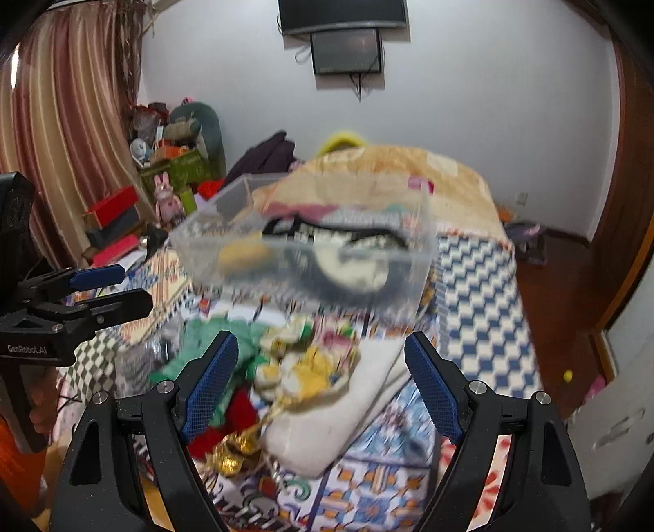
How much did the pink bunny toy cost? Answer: Can't tell from the photo.
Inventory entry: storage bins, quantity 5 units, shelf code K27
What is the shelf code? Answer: K27
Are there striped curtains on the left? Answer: Yes, striped curtains hang on the left.
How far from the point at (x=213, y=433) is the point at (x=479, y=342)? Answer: 22.1 cm
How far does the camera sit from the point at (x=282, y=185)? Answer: 33.8 cm
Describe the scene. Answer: A room with a patterned, patchwork-like cover spread over a large surface, holding a clear plastic bin and a pile of colorful cloth items. Striped curtains and a heap of boxes and toys are on the left, and a dark screen hangs on the pale wall. Black gripper jaws with blue pads reach in from the bottom, and another gripper is visible at the left.
